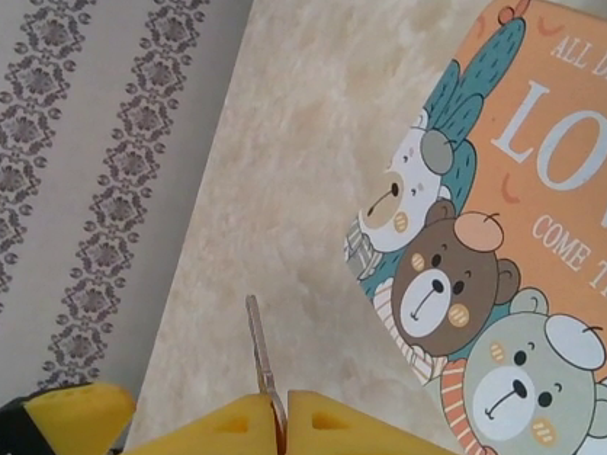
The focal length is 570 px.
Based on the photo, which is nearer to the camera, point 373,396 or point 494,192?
point 494,192

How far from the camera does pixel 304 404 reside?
0.086m

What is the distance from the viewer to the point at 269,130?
548 mm

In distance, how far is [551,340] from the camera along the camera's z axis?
0.547 ft

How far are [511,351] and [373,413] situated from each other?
0.548 ft

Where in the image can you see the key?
[262,356]

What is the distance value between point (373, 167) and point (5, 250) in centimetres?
48.1

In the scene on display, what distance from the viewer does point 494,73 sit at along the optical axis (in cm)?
21.0

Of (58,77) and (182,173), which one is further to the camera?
(182,173)

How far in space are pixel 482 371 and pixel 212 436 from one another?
0.128 meters

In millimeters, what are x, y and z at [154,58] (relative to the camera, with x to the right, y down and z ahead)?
(-189, -214, 708)

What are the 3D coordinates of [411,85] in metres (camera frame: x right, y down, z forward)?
(0.070, -0.093, 0.374)

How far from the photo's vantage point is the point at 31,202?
0.658m

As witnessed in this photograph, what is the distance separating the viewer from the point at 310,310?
0.410m

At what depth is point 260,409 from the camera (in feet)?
0.275

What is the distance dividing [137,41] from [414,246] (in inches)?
23.01

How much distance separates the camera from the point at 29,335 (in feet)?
2.209

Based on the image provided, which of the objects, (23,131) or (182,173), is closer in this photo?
(23,131)
